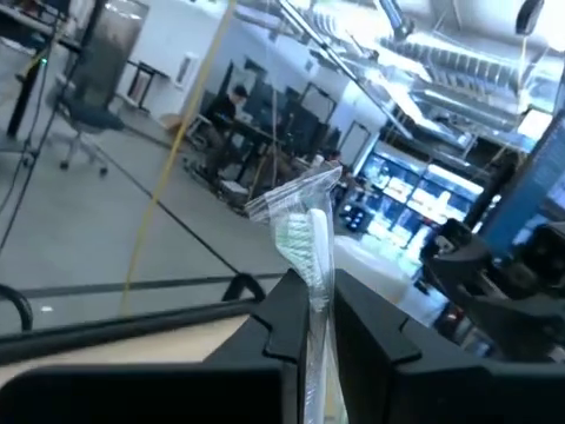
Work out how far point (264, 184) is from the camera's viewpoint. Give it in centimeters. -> About 474.1 centimeters from the camera.
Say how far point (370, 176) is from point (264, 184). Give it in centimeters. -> Roughly 136.0 centimeters in a straight line.
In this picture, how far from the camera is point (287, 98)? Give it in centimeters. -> 487.5 centimeters, roughly.
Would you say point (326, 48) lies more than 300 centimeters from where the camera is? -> Yes
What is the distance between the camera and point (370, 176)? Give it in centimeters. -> Approximately 488.9 centimeters.
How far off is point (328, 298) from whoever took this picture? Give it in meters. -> I'd say 0.095 meters.
